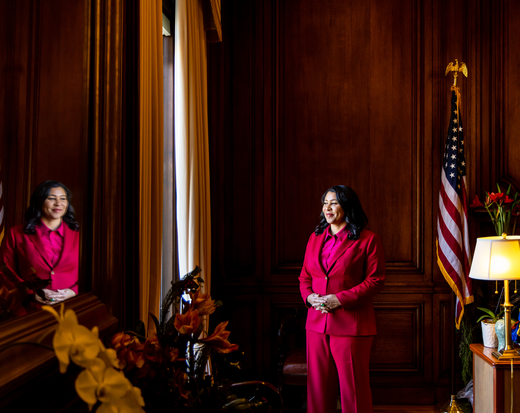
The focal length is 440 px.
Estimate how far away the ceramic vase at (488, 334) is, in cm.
317.6
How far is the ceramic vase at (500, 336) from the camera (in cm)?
299.4
